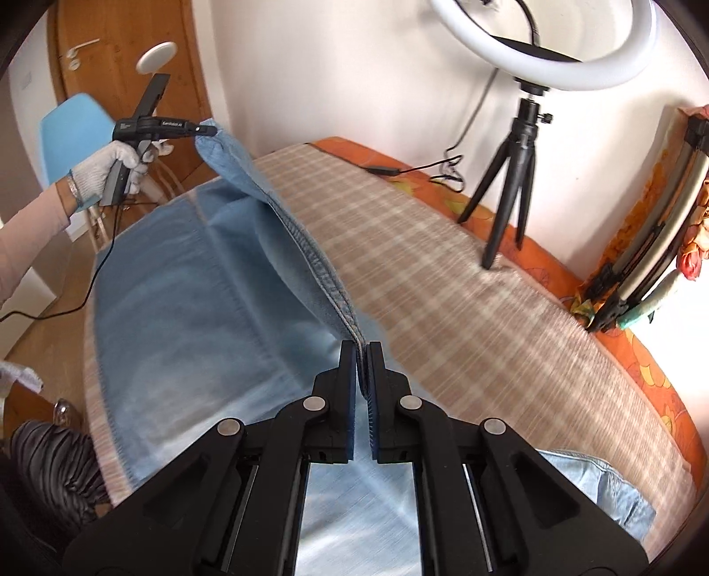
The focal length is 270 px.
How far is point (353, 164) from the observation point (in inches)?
19.28

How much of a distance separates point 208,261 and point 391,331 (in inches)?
9.81

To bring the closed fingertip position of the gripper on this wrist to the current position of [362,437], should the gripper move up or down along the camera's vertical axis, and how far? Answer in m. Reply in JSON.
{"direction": "down", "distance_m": 0.088}

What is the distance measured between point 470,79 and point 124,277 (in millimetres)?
591

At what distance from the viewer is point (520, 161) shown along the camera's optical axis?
0.733ft

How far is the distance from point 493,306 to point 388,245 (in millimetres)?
146

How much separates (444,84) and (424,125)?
0.089 m

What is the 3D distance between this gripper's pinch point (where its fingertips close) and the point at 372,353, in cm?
2.2

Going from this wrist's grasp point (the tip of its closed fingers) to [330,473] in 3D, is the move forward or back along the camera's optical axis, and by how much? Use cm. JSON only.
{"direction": "forward", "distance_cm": 3.8}

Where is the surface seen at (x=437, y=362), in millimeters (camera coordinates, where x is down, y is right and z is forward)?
(77, 76, 239)

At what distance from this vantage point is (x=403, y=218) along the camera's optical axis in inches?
14.48

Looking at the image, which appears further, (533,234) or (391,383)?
(533,234)

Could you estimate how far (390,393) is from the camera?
84 millimetres

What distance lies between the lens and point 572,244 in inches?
11.18

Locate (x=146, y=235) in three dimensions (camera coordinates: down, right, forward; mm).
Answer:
(-80, -378, 383)

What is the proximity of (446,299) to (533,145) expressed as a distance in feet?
0.642

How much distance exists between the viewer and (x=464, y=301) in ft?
0.918

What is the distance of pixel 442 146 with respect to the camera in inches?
15.57

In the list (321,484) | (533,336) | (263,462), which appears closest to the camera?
(263,462)

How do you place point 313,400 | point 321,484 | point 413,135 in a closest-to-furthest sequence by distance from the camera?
point 313,400 → point 321,484 → point 413,135

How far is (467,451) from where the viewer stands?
0.061 meters

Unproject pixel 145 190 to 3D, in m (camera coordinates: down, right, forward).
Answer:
(-0.313, -0.740, 0.713)

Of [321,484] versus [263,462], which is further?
[321,484]

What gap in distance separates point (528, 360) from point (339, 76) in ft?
2.037

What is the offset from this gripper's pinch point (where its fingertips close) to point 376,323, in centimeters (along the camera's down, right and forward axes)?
(0.7, 2.0, 13.7)

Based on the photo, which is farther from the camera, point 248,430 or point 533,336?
point 533,336

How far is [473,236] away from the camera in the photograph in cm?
34.7
